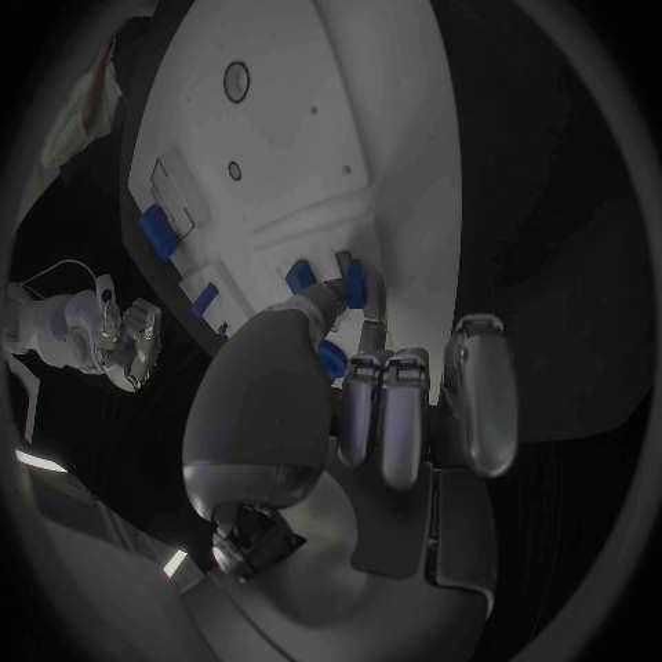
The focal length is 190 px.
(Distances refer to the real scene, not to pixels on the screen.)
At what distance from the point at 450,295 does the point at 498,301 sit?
4.1cm

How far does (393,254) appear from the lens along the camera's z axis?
11.8cm

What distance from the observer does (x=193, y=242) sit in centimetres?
18.3

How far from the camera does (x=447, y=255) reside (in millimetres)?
102

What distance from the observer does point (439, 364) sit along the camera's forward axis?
17.2 cm

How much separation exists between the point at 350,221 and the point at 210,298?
187 millimetres

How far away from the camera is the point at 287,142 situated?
8.3cm

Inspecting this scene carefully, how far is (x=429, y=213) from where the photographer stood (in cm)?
9.1

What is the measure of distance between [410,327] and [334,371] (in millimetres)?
106

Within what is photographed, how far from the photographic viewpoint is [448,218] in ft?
0.29

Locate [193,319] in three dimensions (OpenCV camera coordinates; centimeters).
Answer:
(-35.3, -2.8, 39.1)

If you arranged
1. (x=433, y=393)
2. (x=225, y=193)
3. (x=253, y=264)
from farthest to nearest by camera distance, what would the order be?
(x=433, y=393)
(x=253, y=264)
(x=225, y=193)

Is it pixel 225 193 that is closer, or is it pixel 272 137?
pixel 272 137

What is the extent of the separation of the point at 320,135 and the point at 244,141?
0.05m

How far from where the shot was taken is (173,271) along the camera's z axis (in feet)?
0.88

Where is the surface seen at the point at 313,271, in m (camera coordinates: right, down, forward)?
(-0.016, -0.039, 0.142)

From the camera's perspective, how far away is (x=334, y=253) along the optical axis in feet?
0.41

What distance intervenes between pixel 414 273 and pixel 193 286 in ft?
0.94

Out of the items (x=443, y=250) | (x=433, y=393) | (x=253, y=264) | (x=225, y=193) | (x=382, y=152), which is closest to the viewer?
(x=382, y=152)

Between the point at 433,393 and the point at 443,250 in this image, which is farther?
the point at 433,393

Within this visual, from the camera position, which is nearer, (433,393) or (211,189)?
(211,189)

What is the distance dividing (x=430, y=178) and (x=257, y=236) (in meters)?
0.14

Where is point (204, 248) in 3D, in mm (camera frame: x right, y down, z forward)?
(-156, -81, 185)
